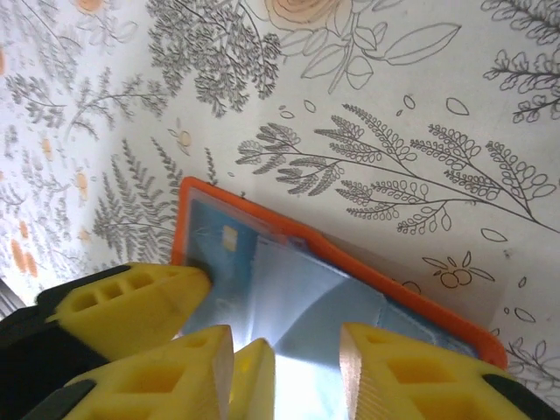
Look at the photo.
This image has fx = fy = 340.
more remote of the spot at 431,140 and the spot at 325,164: spot at 325,164
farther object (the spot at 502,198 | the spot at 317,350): spot at 317,350
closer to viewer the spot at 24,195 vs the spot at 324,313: spot at 324,313
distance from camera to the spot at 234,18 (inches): 5
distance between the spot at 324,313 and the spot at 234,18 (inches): 5
